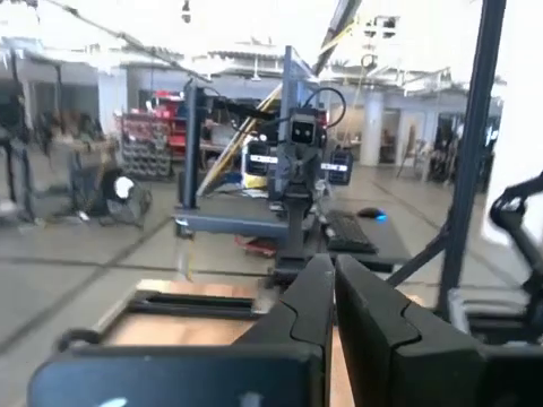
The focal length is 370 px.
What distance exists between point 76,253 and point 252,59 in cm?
233.4

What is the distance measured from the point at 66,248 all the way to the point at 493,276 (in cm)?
337.8

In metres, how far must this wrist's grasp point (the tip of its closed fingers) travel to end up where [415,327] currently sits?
0.047

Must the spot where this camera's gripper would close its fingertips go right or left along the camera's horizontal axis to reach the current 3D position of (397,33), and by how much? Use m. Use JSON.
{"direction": "right", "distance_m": 1.138}

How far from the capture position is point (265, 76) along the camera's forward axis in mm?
3649

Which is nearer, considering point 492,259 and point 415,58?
point 492,259

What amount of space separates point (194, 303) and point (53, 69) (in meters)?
4.155

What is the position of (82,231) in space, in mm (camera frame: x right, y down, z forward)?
(-1635, 241, 3299)

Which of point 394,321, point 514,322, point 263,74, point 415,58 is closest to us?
point 394,321

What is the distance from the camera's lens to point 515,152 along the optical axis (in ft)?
10.125

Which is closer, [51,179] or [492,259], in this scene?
[492,259]

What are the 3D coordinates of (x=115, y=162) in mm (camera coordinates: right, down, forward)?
(-1722, -460, 4224)

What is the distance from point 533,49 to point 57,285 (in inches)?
158.40

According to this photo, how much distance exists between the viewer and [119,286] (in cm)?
249.3

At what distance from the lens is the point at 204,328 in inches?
26.64

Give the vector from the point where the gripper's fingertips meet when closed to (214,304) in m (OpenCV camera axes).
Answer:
(-0.134, 0.187, 0.651)

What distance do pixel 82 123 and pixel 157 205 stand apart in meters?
1.229

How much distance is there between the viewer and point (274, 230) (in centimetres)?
82.2

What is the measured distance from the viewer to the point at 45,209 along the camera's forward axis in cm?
365.3

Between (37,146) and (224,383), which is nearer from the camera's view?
(224,383)

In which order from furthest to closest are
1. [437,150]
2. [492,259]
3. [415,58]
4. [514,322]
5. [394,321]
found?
[437,150] → [415,58] → [492,259] → [514,322] → [394,321]

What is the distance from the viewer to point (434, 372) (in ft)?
0.143

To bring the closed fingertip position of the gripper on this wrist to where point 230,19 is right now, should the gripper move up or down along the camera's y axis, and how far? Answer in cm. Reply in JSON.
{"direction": "up", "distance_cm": 162.8}

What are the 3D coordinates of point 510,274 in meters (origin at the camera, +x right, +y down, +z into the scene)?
(1.936, 0.572, 2.795)

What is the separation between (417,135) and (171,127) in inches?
107.64

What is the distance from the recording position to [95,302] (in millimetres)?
2318

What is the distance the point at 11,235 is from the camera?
10.283ft
